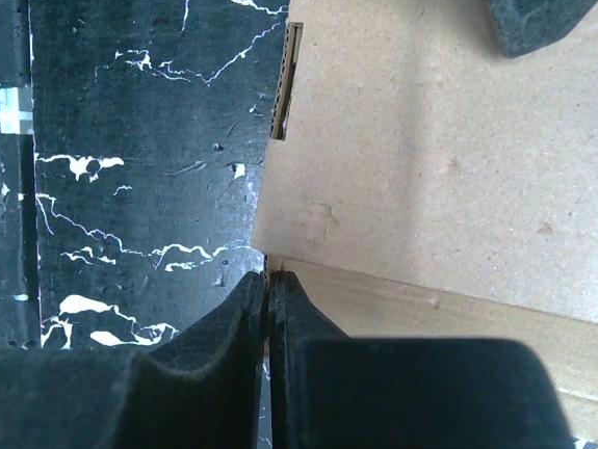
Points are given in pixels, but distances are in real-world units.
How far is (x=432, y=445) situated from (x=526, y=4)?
86 mm

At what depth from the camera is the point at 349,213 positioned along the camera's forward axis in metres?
0.109

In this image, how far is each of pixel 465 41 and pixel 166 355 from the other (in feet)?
0.318

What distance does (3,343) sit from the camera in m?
0.197

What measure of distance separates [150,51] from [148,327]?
11.8 centimetres

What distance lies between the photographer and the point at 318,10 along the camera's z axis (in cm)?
10.5

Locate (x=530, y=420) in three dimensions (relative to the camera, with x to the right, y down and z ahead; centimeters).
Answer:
(1.7, 1.4, 3.0)

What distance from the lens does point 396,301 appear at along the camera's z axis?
12.0 centimetres

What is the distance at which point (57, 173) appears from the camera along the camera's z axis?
0.180 m

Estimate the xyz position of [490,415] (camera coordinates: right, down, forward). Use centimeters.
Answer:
(1.4, 1.4, 3.0)

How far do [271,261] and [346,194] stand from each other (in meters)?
0.032

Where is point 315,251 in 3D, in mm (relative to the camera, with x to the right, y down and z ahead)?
(5, 7, 112)

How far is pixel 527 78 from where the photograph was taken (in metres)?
0.099

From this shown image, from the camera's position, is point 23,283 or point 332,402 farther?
point 23,283

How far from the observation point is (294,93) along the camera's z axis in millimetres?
107

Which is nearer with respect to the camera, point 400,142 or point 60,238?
point 400,142

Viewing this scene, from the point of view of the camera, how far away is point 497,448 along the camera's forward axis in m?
0.029

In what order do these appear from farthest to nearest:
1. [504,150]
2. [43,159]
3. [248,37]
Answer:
[43,159], [248,37], [504,150]

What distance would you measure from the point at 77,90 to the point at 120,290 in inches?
3.49

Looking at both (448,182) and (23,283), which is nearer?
(448,182)

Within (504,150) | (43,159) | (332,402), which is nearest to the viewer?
(332,402)

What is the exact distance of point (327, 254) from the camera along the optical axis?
0.368ft

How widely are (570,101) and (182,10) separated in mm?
140
